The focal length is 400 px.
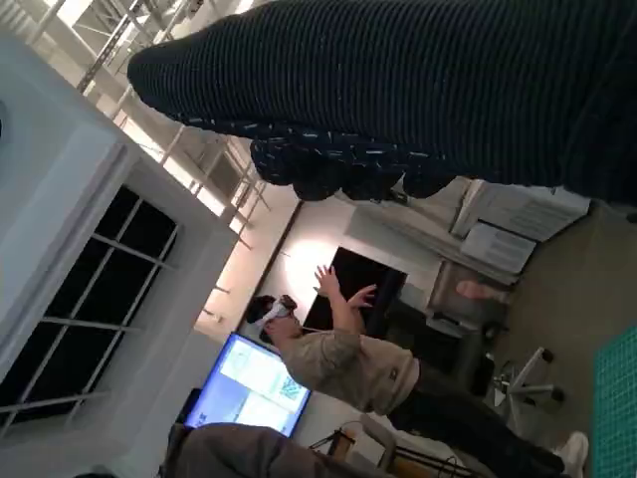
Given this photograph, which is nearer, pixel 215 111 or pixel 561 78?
pixel 561 78

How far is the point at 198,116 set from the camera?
0.088 m

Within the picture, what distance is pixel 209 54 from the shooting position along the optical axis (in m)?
0.082

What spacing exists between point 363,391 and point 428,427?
271 mm

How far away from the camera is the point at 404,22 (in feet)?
0.220

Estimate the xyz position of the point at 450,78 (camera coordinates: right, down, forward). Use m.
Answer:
(0.022, -0.026, 0.065)

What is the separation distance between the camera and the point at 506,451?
1.395m

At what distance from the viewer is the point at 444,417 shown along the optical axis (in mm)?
1447

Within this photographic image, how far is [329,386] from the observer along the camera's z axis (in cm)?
152.0

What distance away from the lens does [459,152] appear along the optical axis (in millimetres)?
69

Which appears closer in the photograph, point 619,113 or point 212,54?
point 619,113

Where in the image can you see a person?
(349,363)

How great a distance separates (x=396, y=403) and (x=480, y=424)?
0.299 m

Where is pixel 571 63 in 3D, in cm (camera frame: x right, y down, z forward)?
(3.7, -2.5, 5.7)

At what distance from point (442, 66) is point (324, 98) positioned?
2.1cm

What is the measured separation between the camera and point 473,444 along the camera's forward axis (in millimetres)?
1421
